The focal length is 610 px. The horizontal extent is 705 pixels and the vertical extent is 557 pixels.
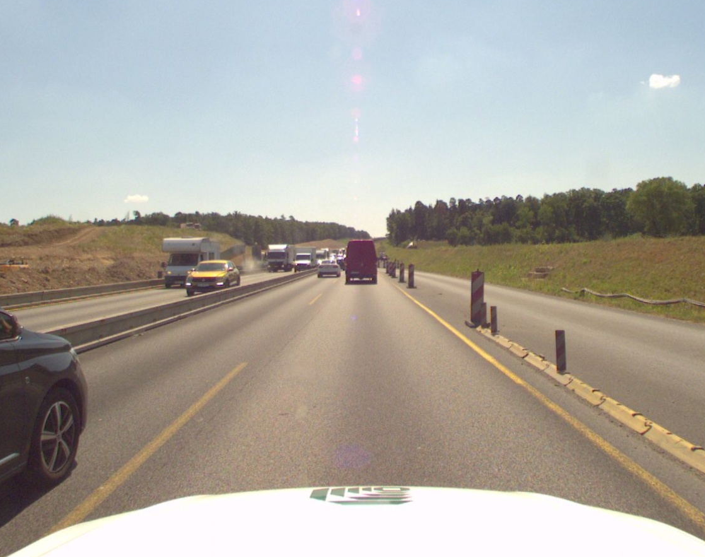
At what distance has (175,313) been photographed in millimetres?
15604

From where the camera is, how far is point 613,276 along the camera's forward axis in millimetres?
28489

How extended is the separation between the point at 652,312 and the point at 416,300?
25.3ft

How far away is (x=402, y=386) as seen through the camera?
7338mm

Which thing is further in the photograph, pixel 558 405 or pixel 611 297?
pixel 611 297

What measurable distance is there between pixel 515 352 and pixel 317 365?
319 centimetres

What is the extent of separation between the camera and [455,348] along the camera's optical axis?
33.7 feet

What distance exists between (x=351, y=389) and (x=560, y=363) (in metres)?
2.69

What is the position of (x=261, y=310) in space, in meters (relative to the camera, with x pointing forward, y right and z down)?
(18.99, -2.87, 0.96)

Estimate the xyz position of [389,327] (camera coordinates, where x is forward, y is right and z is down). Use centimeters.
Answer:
(1387, 81, 107)

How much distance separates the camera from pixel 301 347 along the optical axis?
422 inches

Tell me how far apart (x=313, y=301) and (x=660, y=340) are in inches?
529

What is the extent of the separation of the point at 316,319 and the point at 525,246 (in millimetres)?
43737

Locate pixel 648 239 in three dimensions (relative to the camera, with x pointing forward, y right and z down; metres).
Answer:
(30.79, 14.85, -1.95)

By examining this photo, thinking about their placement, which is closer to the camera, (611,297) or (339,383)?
(339,383)

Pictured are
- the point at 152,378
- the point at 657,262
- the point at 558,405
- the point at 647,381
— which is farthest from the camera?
the point at 657,262

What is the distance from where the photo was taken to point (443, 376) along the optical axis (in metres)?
7.92

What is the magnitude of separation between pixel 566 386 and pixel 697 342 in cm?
509

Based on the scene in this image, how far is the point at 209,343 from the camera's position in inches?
455

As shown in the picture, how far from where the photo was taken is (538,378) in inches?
303

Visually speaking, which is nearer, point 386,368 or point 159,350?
point 386,368

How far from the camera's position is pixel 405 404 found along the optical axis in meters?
6.43

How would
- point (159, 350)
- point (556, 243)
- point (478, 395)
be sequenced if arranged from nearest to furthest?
point (478, 395) → point (159, 350) → point (556, 243)
